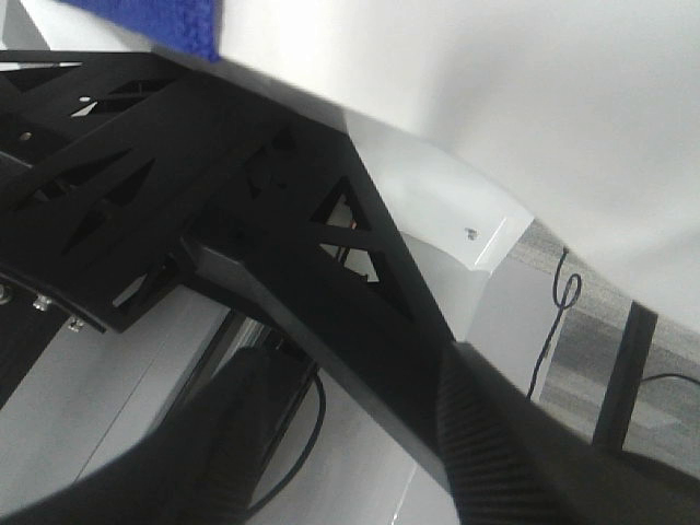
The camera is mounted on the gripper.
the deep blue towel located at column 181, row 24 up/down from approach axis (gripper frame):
0.07 m up
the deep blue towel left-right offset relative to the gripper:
0.03 m to the left
